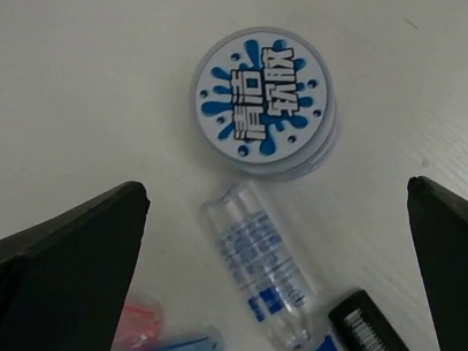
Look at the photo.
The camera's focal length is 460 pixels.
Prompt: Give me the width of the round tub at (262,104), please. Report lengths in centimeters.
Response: around 6.3 centimeters

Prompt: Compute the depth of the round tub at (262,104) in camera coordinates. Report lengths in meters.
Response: around 0.196 meters

